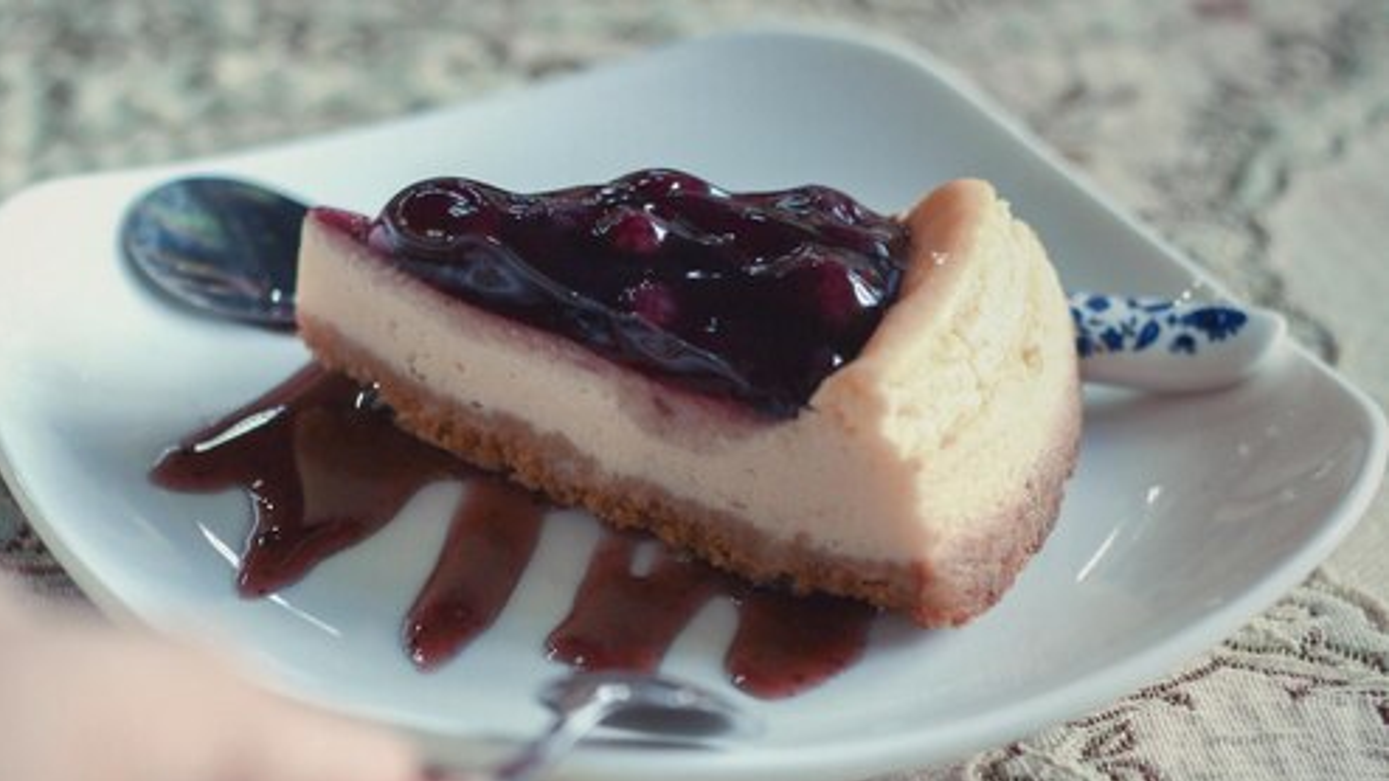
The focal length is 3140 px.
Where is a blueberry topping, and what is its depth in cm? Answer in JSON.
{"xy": [667, 276], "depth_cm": 42.6}
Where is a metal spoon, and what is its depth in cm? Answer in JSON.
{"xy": [262, 251], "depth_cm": 48.2}
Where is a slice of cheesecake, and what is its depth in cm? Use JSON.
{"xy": [726, 369], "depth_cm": 42.2}
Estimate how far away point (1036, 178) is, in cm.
49.1
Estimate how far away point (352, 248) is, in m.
0.460
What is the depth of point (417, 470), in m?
0.449
